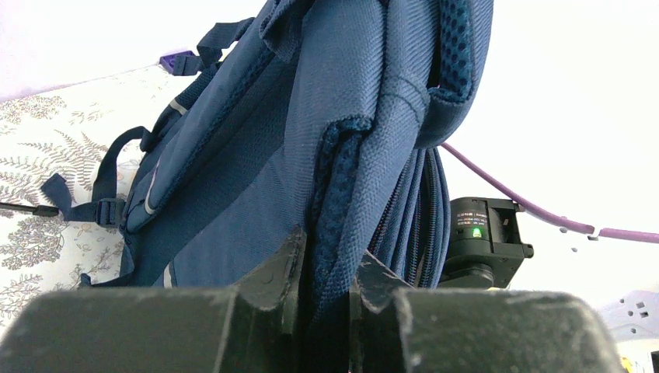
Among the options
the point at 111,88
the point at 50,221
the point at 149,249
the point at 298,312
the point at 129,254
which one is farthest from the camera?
the point at 111,88

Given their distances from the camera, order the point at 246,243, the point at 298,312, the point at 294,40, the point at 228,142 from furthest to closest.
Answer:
the point at 228,142 → the point at 246,243 → the point at 294,40 → the point at 298,312

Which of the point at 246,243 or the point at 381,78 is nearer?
the point at 381,78

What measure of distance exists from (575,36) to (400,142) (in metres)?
0.67

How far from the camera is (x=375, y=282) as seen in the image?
82 millimetres

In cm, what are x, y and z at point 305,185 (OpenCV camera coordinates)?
(-0.8, -0.2, 10.8)

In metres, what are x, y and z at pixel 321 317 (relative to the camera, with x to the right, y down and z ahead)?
(-0.003, 0.035, 0.092)

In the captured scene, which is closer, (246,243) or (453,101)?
(453,101)

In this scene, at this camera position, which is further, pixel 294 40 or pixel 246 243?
pixel 246 243

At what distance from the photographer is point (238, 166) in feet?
0.67

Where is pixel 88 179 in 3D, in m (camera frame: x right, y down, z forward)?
(-0.313, -0.013, 0.426)

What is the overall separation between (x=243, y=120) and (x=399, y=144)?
12.4cm

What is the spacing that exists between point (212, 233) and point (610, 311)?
1.523ft

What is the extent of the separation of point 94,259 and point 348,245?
41.1 centimetres

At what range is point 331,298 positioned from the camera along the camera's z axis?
0.09 meters

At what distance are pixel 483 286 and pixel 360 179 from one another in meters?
0.26

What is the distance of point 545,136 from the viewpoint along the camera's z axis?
667 millimetres

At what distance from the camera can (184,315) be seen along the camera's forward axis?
3.3 centimetres

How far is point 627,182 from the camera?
0.63m

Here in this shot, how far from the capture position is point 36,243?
14.38 inches

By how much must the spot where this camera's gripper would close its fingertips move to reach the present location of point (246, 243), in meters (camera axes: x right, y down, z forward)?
(-0.045, 0.011, 0.035)

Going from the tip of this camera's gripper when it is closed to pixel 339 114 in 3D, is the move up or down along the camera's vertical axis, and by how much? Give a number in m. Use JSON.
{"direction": "up", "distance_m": 0.041}

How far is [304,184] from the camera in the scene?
109mm

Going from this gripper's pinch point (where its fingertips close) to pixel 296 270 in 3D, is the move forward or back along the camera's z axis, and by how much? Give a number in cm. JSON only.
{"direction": "back", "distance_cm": 5.7}

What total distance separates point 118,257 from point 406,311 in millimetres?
456

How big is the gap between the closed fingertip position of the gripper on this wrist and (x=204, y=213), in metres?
0.12

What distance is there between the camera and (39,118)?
432mm
